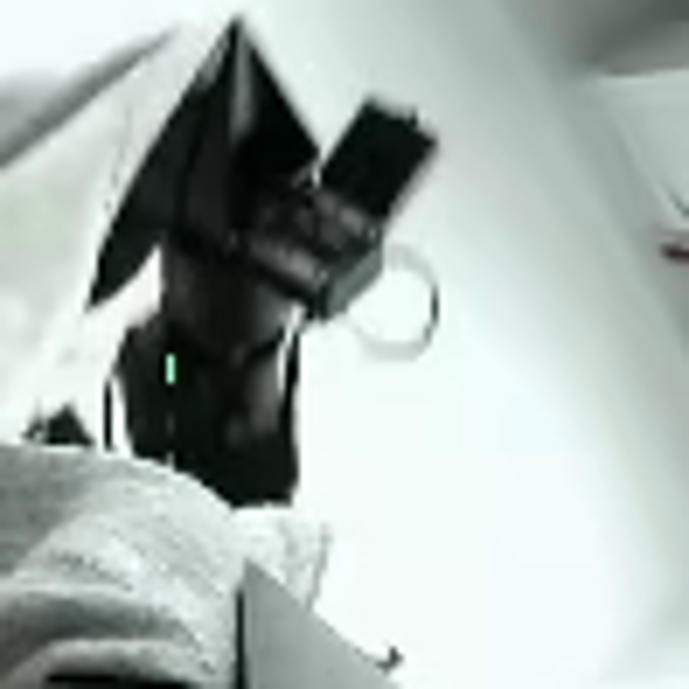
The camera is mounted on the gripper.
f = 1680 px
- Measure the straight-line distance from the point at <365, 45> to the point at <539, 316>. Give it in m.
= 1.06
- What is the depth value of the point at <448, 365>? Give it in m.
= 5.34
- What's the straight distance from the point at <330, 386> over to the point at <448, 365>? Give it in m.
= 0.42
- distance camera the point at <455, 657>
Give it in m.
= 5.42
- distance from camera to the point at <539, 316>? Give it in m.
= 5.48
